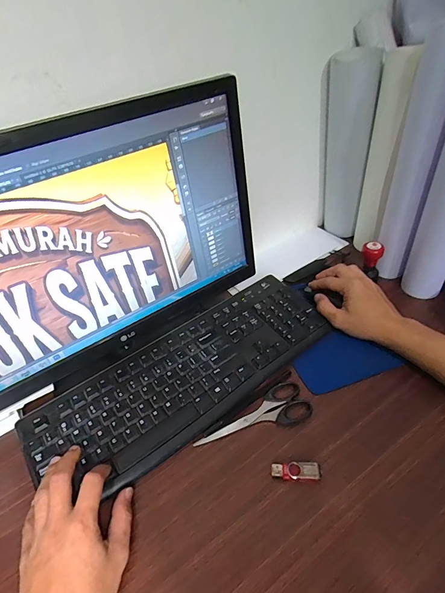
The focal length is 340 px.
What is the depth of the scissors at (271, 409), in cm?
43.7
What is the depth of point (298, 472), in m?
0.375
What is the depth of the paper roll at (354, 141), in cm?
62.3
